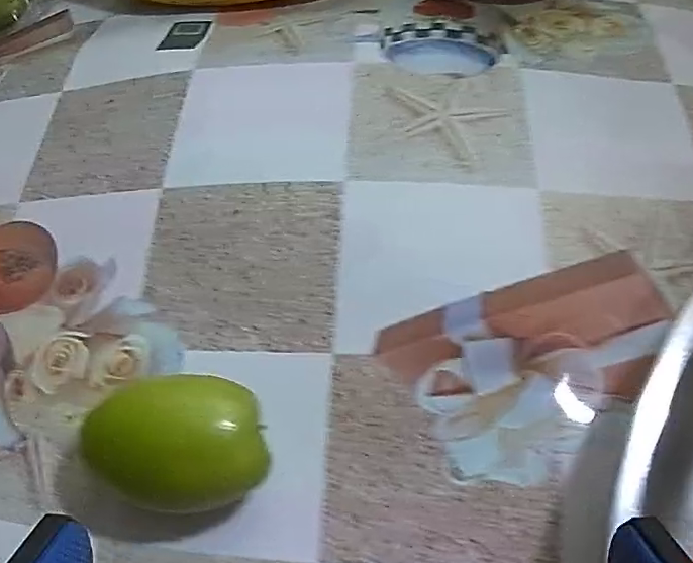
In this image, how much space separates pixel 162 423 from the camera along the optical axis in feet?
0.482

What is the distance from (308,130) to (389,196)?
4.3 centimetres

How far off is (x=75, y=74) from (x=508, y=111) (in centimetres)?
19.6

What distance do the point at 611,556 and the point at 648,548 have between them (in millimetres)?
16

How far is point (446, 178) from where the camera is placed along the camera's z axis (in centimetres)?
21.1

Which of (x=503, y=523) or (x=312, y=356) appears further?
(x=312, y=356)

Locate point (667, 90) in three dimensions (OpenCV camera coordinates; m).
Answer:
(0.133, -0.083, 0.227)

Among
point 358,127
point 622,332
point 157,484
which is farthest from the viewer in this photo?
point 358,127

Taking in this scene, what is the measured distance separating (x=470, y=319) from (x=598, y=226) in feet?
0.191

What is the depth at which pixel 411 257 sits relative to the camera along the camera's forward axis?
0.648 ft

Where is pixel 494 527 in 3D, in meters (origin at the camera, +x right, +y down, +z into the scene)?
(0.041, 0.067, 0.157)

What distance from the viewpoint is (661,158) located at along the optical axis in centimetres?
21.0

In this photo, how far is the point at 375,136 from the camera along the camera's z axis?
0.222 meters

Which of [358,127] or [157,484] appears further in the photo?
[358,127]

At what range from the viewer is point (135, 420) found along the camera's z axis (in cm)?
14.8

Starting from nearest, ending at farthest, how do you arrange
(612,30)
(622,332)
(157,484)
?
1. (157,484)
2. (622,332)
3. (612,30)

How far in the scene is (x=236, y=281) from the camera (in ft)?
0.658

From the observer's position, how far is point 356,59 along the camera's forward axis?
0.244 meters

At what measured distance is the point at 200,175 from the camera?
22.2 centimetres

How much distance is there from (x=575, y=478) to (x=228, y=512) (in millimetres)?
99

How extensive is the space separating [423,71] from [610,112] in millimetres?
76

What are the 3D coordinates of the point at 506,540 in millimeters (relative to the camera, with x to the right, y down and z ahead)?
(44, 70, 155)

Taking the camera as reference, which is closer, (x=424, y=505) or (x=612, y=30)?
(x=424, y=505)
